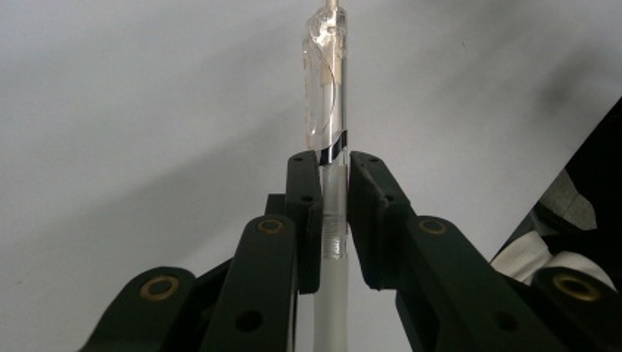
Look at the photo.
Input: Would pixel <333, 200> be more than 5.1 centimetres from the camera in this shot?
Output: Yes
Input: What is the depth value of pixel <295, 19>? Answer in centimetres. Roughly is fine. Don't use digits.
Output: Sixteen centimetres
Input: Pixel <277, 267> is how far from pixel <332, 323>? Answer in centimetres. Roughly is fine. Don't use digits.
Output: Five centimetres
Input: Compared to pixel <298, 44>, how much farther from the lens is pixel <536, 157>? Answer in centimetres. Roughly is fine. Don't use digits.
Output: Seven centimetres
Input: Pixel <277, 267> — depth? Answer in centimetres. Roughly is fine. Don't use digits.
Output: Six centimetres
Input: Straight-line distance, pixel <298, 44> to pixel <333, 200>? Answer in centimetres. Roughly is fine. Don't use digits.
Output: Ten centimetres
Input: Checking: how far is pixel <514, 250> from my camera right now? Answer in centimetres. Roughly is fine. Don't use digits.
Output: Twenty-six centimetres
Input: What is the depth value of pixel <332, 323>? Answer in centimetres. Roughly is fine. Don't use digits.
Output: Ten centimetres
